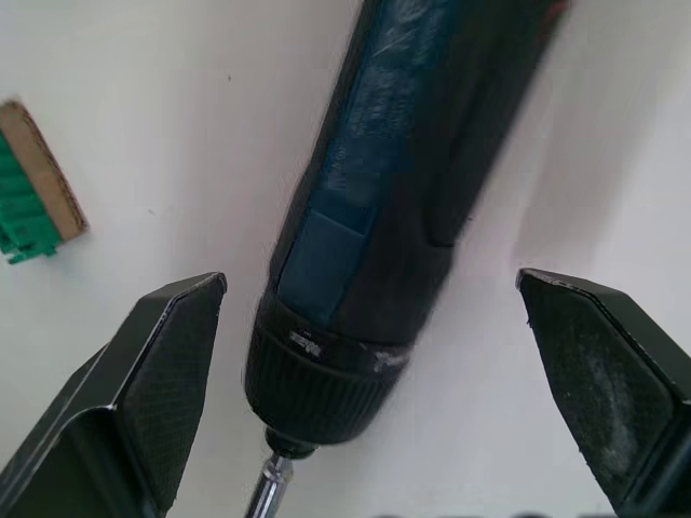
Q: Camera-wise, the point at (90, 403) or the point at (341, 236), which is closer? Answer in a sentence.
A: In this photo, of the point at (90, 403) and the point at (341, 236), the one closer to the camera is the point at (90, 403).
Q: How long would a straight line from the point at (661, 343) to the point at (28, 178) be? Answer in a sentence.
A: Measured point to point, the point at (661, 343) and the point at (28, 178) are 7.4 in apart.
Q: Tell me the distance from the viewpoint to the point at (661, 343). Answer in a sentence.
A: Seen from the camera, the point at (661, 343) lies at a depth of 2.5 in.
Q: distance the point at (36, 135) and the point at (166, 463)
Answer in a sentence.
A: distance from the point at (36, 135) to the point at (166, 463) is roughly 5.4 in
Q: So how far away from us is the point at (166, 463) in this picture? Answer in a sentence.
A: Measured from the camera, the point at (166, 463) is 2.8 in away.
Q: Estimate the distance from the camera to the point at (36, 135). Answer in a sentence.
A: Seen from the camera, the point at (36, 135) lies at a depth of 5.9 in.
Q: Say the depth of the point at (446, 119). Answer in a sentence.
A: The point at (446, 119) lies at roughly 3.1 in from the camera.
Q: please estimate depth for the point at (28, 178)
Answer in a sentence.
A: Looking through the camera, the point at (28, 178) is about 5.9 in away.
